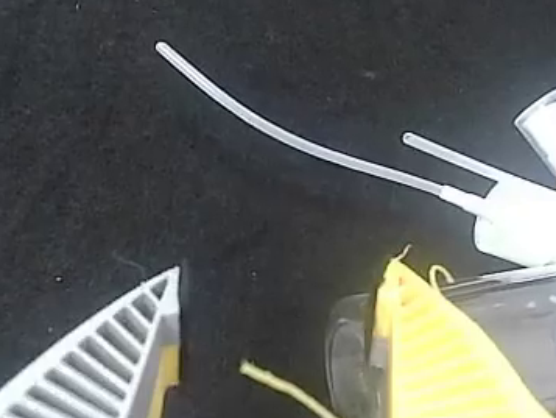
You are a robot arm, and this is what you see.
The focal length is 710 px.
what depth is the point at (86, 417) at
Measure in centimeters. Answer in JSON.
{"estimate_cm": 9.7}
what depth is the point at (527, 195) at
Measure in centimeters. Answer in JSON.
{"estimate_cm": 21.1}
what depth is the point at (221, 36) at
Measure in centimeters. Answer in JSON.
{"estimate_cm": 22.7}
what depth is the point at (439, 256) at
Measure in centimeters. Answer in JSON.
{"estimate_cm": 21.3}
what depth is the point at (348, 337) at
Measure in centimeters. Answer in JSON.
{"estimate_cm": 18.3}
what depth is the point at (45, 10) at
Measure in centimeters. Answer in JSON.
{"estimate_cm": 21.8}
